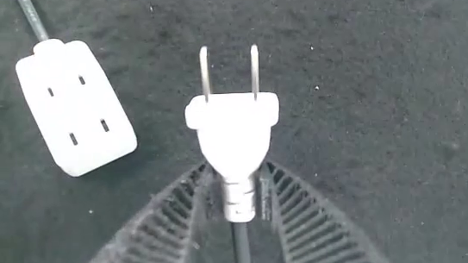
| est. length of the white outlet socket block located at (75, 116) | 5.6 cm |
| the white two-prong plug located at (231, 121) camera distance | 10.9 cm |
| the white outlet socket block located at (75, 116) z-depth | 15.2 cm |
